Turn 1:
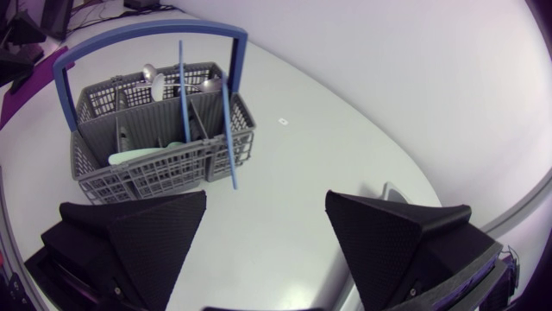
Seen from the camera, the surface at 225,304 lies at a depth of 19.2 centimetres.
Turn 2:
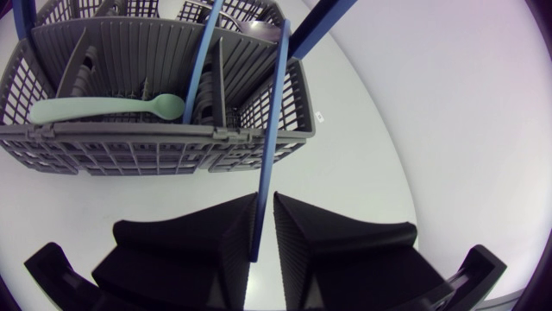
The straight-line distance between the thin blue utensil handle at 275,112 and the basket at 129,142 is 7.2 centimetres.
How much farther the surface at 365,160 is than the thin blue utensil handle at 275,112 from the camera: 26.9 centimetres.
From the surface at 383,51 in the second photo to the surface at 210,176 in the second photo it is 50.4 centimetres.
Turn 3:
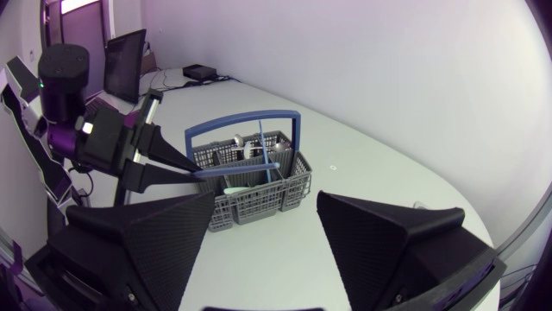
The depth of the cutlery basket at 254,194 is 33.1 centimetres.
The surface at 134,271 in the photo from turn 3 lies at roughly 3.8 centimetres from the camera.
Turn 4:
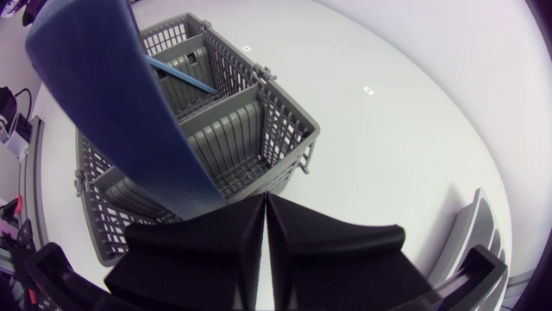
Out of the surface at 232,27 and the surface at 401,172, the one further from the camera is the surface at 232,27.
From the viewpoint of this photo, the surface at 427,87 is 33.7 centimetres away.
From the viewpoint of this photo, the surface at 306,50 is 34.4 centimetres away.
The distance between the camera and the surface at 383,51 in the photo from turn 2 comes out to 40.7 centimetres.
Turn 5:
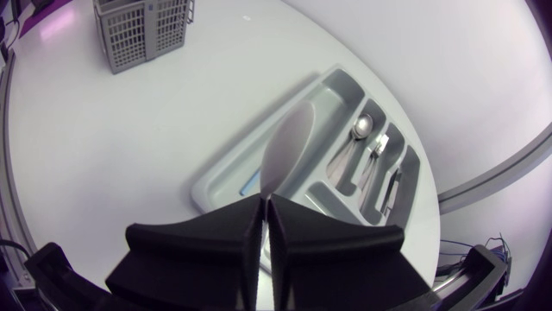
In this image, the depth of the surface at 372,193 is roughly 30.0 centimetres.
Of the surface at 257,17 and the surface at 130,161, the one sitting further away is the surface at 257,17.
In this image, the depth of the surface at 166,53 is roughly 28.7 centimetres.
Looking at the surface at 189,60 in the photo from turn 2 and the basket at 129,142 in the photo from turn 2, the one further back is the surface at 189,60 in the photo from turn 2.
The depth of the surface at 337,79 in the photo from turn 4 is 30.8 centimetres.
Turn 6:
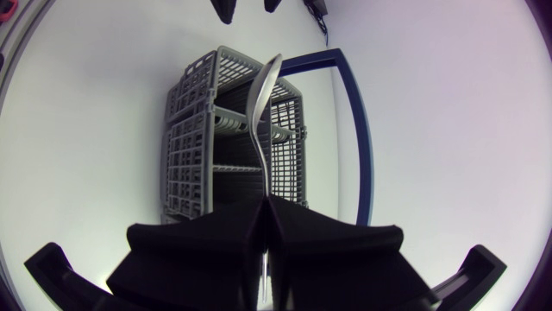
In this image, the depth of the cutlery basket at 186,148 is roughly 17.2 centimetres.
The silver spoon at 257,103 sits 11.1 centimetres from the camera.
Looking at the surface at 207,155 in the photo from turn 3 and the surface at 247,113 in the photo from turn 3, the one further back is the surface at 207,155 in the photo from turn 3.
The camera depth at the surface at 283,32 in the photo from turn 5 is 44.7 centimetres.
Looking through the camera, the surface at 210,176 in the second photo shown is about 19.9 centimetres away.
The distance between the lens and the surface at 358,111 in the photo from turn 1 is 59.8 centimetres.
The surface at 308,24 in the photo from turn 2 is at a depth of 11.7 centimetres.
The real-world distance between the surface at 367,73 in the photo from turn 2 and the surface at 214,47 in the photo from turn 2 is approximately 48.7 centimetres.
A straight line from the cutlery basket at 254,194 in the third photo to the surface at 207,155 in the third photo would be 15.8 centimetres long.
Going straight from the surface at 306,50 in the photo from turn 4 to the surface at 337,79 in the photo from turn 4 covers 9.0 centimetres.
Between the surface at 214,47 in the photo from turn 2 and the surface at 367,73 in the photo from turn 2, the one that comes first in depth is the surface at 214,47 in the photo from turn 2.
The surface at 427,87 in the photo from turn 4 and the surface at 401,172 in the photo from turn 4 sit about 28.0 centimetres from each other.
